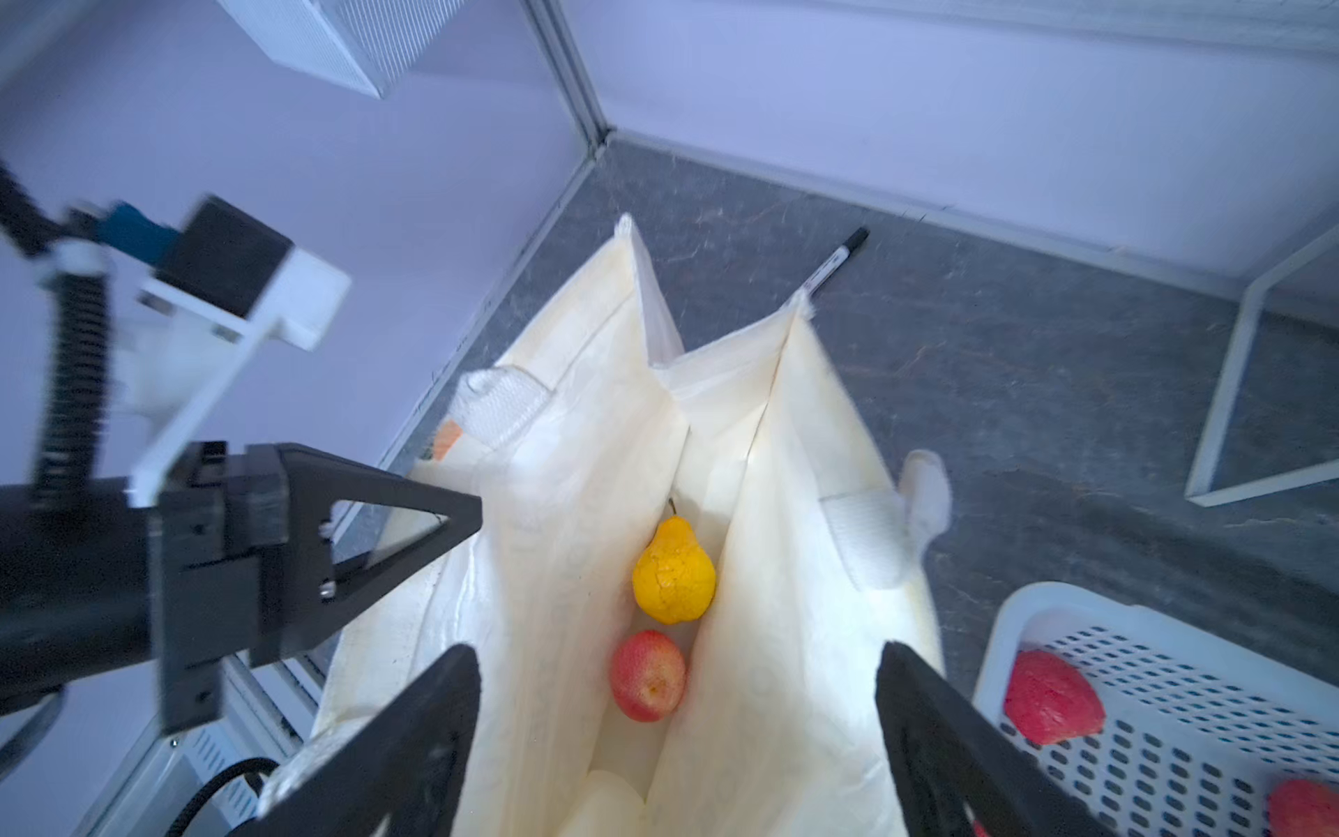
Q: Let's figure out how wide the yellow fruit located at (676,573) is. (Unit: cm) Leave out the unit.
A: 6.6
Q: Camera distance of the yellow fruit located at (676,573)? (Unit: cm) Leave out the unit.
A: 38.2
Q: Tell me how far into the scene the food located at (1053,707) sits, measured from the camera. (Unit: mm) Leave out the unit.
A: 300
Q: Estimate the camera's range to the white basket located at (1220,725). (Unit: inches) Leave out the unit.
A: 11.5
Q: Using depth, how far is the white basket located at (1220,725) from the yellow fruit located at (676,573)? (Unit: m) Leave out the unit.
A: 0.356
